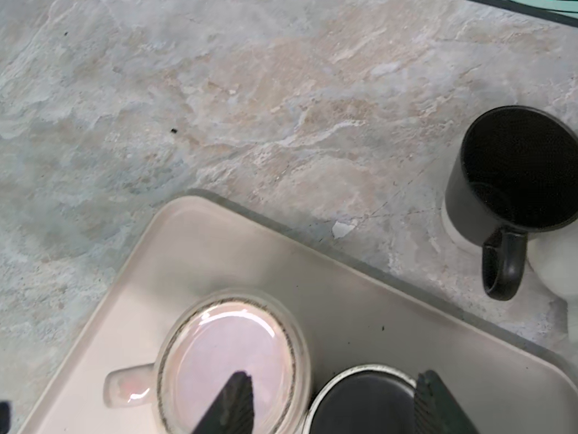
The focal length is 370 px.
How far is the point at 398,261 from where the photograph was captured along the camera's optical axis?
1.093ft

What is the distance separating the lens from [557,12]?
1.361ft

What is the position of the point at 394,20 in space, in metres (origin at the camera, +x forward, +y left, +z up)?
(0.427, -0.130, 0.224)

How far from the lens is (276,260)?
342mm

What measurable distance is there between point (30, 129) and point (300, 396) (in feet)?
1.277

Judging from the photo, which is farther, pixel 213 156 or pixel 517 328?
pixel 213 156

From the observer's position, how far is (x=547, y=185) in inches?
10.68

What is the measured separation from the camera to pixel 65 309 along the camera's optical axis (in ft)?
1.141

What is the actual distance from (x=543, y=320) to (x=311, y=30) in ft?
1.217

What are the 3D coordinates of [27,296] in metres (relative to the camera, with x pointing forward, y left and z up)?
(0.355, 0.223, -0.061)

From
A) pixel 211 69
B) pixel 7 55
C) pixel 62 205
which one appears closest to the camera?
pixel 62 205

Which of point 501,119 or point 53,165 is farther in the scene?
point 53,165

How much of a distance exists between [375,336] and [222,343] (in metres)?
0.148

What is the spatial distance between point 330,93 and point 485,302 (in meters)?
0.247

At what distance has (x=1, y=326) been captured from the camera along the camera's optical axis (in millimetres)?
348

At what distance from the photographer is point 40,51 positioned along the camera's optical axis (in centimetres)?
45.9

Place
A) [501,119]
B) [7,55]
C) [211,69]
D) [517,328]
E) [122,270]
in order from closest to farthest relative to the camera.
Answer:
1. [501,119]
2. [517,328]
3. [122,270]
4. [211,69]
5. [7,55]

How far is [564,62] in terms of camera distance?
382mm

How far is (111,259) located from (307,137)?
0.695ft

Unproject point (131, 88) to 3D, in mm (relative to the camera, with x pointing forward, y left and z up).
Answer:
(420, 171, 133)

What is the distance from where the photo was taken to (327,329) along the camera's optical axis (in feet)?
1.046

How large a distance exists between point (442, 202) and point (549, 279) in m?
0.104

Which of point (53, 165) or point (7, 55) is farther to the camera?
point (7, 55)
